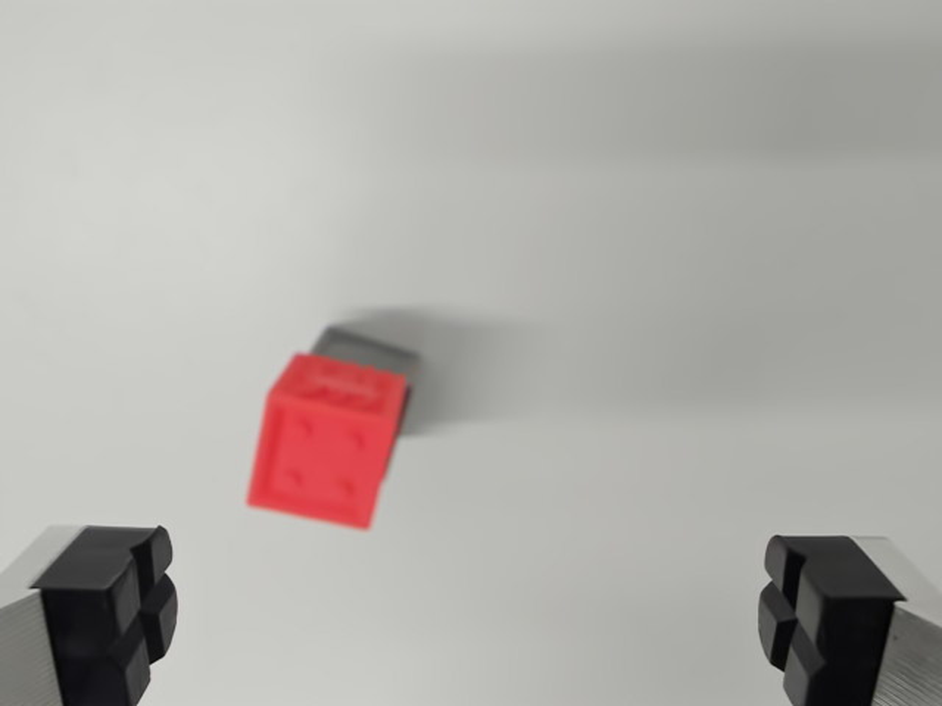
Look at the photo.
the red cube at (326,440) distance to camera ... 12.5 inches
width (the red cube at (326,440)) ... 2.2 inches
d(the red cube at (326,440), the pale bench at (661,221)) ... 8.2 inches
the grey block at (373,347) observed depth ... 16.0 inches
